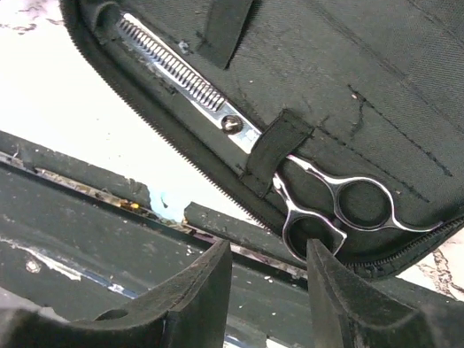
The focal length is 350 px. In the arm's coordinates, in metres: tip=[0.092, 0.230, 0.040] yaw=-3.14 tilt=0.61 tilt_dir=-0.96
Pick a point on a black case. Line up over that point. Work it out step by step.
Black case: at (414, 95)
Spot straight below the gripper: (288, 223)
Error right in the picture ≈ 0.051 m
Error up in the picture ≈ 0.062 m
Picture right, in the arm's axes = (cos(yaw), sin(yaw)) = (cos(-3.14), sin(-3.14)) = (-1.000, -0.002)
Picture up, in the arm's axes = (-sin(yaw), cos(yaw)) = (0.002, -1.000)
Move = error right * picture right + error up * picture up = 0.051 * (-1.000, -0.002) + 0.062 * (0.002, -1.000) = (-0.051, -0.062) m
Target = tip + move = (0.092, 0.230) + (-0.051, -0.062) = (0.041, 0.168) m
Distance to move = sqrt((-0.051)^2 + (-0.062)^2) = 0.080 m
Lined up before the move (within 0.02 m)? 0.080 >= 0.02, so no
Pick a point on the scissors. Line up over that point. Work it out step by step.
Scissors: at (158, 55)
Spot straight below the gripper: (288, 223)
Error right in the picture ≈ -0.066 m
Error up in the picture ≈ 0.077 m
Picture right, in the arm's axes = (cos(yaw), sin(yaw)) = (cos(-3.14), sin(-3.14)) = (-1.000, -0.002)
Picture up, in the arm's axes = (-sin(yaw), cos(yaw)) = (0.002, -1.000)
Move = error right * picture right + error up * picture up = -0.066 * (-1.000, -0.002) + 0.077 * (0.002, -1.000) = (0.066, -0.077) m
Target = tip + move = (0.092, 0.230) + (0.066, -0.077) = (0.158, 0.153) m
Distance to move = sqrt(0.066^2 + (-0.077)^2) = 0.101 m
Lined up before the move (within 0.02 m)? 0.101 >= 0.02, so no
